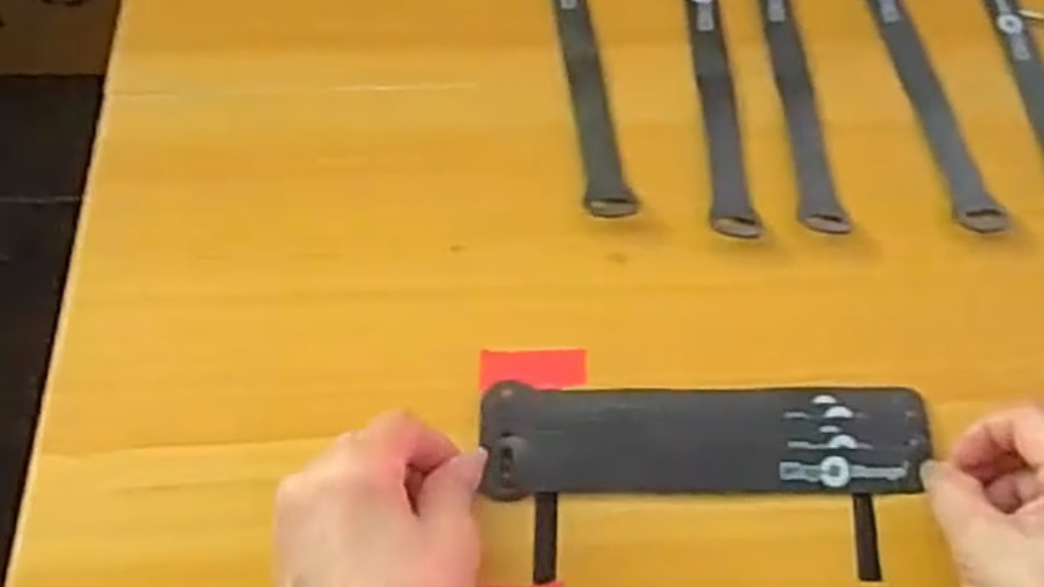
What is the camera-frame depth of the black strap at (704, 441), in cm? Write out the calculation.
Edges: (479, 441), (932, 441)
True size across the view ≈ 20.3 cm
Size in the image = 932 − 479 = 453 px
Focal length ≈ 1030 px
Depth = focal length × true size ÷ size in the image = 1030 × 20.3 ÷ 453 = 46.2 cm
